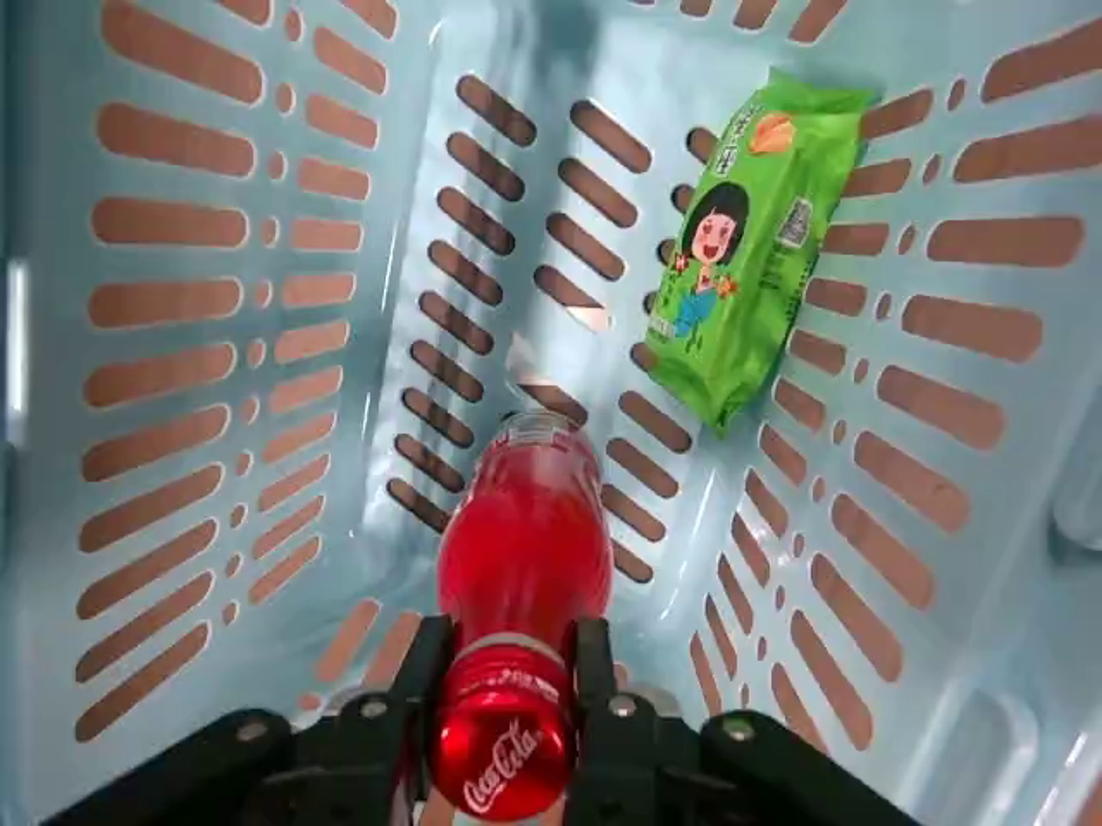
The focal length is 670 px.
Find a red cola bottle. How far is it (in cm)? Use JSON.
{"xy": [520, 558], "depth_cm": 15.9}
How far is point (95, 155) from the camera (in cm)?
13.7
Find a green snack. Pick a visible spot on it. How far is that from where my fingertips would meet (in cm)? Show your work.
Where the fingertips would meet: at (517, 649), depth ≈ 15.6 cm
Green snack: at (749, 241), depth ≈ 22.4 cm
Ahead = object depth - fingertip depth = 22.4 - 15.6 = 6.8 cm
Right of the fingertips ≈ 7.5 cm
Down from the fingertips ≈ -11.3 cm
Straight-line distance = √(ahead² + right² + down²) = √(6.8² + 7.5² + (-11.3)²) = 15.2 cm
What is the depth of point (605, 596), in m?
0.174
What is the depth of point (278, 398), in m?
0.230
